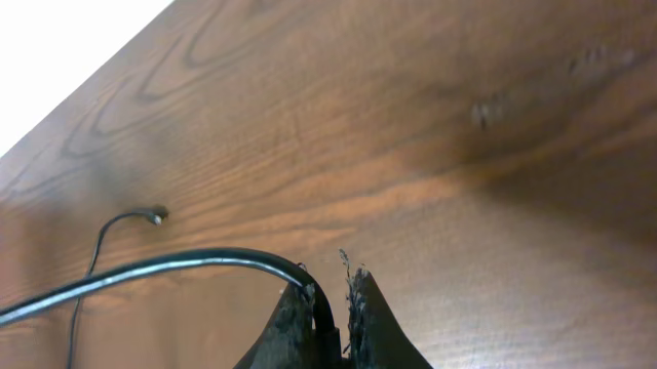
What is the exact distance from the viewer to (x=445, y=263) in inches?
8.03

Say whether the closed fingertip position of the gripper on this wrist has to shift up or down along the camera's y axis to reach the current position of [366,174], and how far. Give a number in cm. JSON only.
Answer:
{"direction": "up", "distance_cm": 4.1}

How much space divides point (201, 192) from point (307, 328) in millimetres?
285

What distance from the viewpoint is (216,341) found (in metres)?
0.287

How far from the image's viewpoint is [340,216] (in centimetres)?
24.6

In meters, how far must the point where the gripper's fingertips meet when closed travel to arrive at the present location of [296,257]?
0.168

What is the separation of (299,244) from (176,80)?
0.843ft

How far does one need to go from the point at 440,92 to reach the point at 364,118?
5.6 cm

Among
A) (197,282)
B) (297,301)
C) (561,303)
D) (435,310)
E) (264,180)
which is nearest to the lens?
(297,301)

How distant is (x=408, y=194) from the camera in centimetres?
22.3

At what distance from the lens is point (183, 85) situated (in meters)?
0.374

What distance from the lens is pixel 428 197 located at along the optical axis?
21.6cm

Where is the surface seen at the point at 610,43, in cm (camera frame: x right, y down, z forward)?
(15.5, -7.6, 18.0)

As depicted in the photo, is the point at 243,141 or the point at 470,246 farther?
the point at 243,141

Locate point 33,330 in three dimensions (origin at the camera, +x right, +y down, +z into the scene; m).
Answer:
(-0.405, 0.205, 0.458)

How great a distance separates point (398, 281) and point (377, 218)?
1.71 inches

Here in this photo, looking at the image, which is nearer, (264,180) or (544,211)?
(544,211)

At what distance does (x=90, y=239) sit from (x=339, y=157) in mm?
363

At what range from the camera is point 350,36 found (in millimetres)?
269

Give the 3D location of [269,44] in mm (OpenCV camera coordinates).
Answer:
(-53, -131, 315)

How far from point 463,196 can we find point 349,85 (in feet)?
0.398

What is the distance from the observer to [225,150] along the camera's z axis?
0.321 metres

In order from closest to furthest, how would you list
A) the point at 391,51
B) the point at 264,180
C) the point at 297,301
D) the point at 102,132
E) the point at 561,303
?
the point at 297,301 → the point at 561,303 → the point at 391,51 → the point at 264,180 → the point at 102,132

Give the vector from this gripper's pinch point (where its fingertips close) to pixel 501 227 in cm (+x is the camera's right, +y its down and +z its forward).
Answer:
(10.2, -0.9, 9.7)

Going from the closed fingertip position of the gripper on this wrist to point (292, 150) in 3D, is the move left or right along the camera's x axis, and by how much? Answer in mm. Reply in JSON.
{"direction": "left", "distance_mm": 28}

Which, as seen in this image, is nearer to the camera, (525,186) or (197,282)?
(525,186)

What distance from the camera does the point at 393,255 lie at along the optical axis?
221mm
